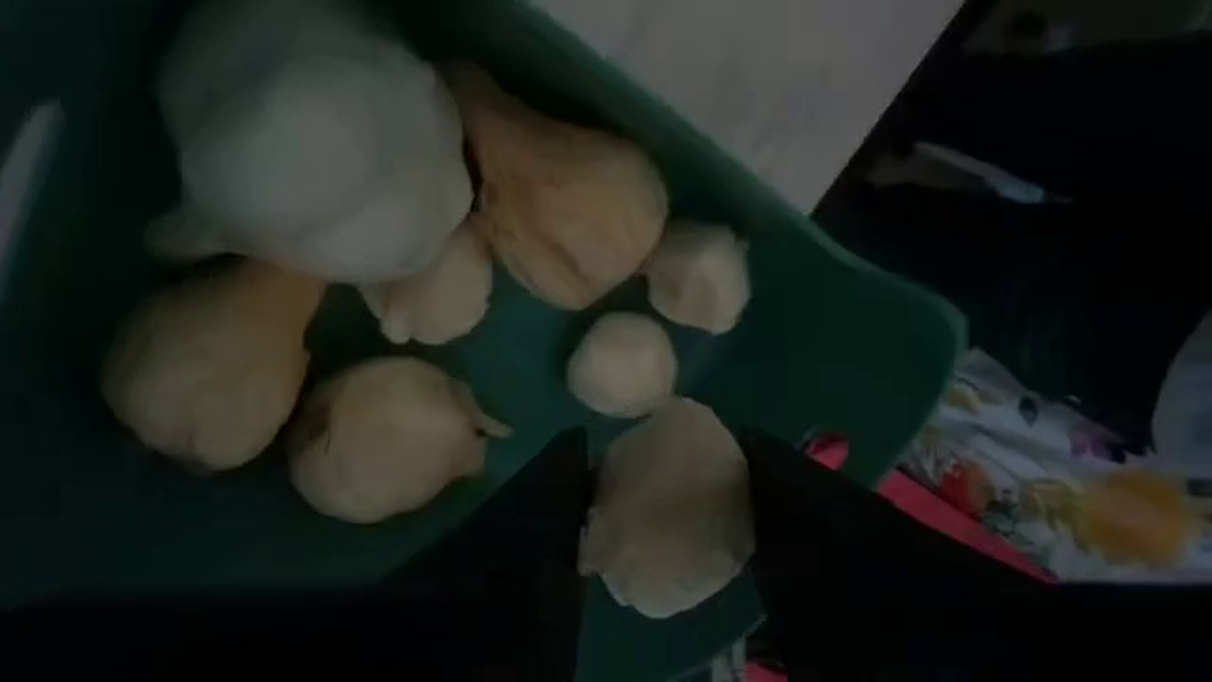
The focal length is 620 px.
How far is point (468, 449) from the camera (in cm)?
18.0
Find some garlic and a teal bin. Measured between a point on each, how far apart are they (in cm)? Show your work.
Garlic: at (574, 209), depth ≈ 14.0 cm
Teal bin: at (830, 362), depth ≈ 18.4 cm
Difference in the image plane ≈ 8.2 cm
Depth difference = 18.4 − 14.0 = 4.4 cm
Total distance = √(difference in the image plane² + depth difference²) = √(8.2² + 4.4²) = 9.3 cm
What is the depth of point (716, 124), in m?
0.202
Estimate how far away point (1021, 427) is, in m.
1.026
